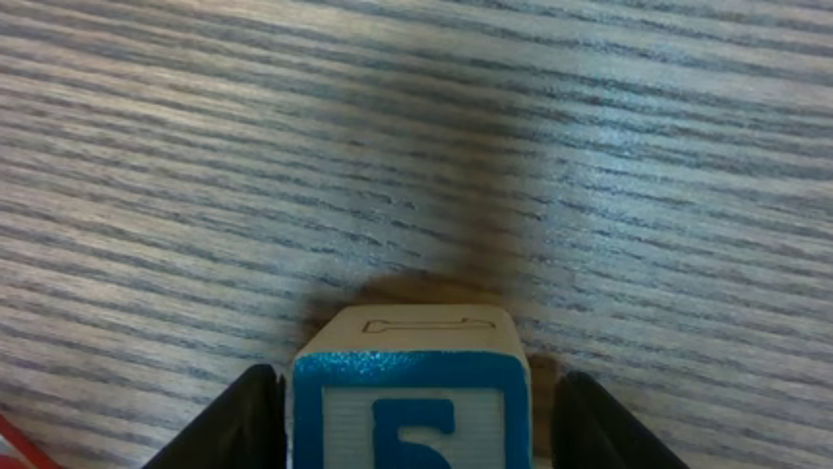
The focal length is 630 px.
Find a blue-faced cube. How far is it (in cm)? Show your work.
Location: (411, 371)
Opposite edges: (295, 413), (529, 413)
Size in pixels = 529 - 295 = 234 px
True size ≈ 2.9 cm
Depth = focal length × true size / size in pixels = 630 × 2.9 / 234 = 7.8 cm
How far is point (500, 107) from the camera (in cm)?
11.0
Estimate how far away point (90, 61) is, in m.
0.113
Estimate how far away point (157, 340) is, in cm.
11.1
